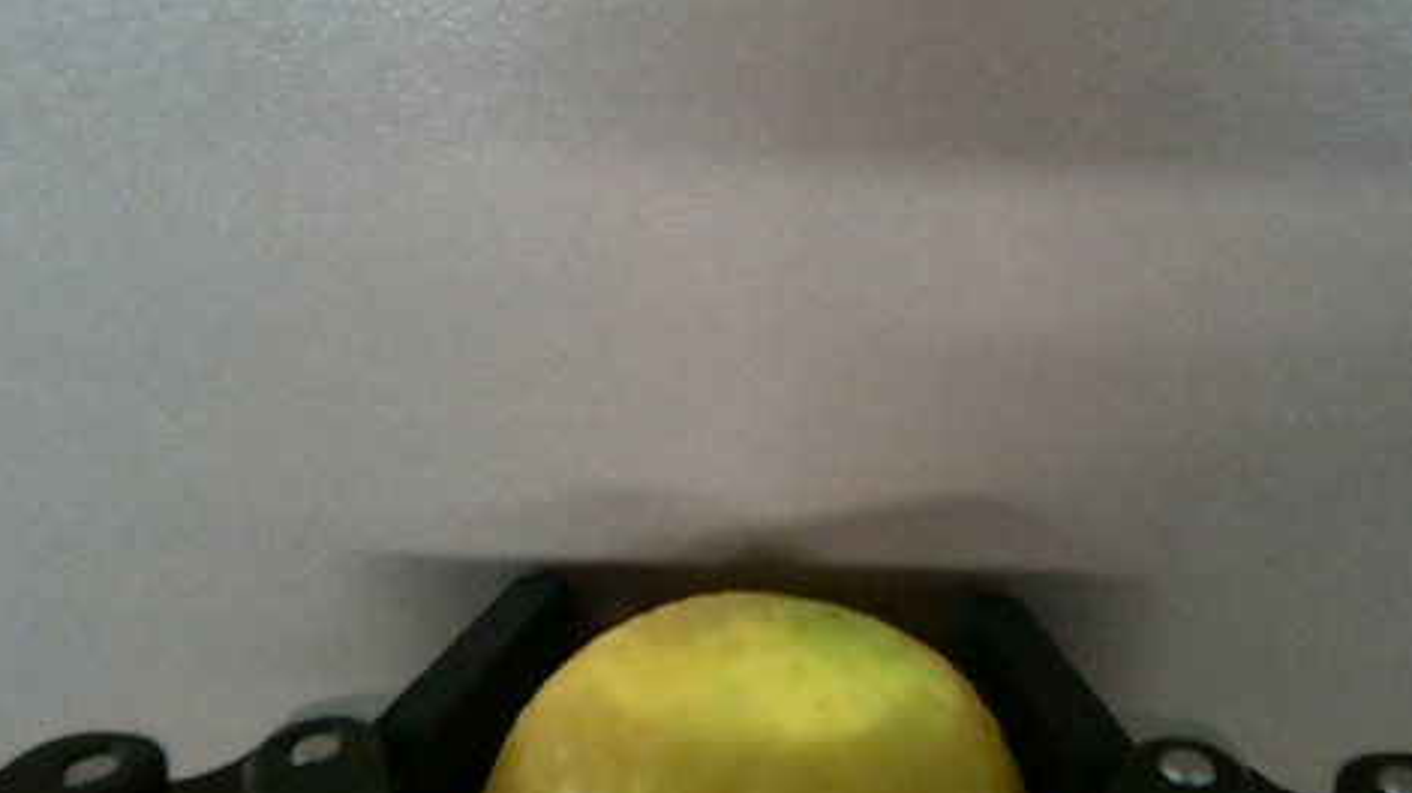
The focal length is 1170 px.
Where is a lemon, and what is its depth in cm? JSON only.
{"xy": [749, 761], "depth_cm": 10.8}
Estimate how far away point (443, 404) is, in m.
0.14
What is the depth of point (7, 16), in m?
0.13
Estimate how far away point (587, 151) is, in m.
0.14
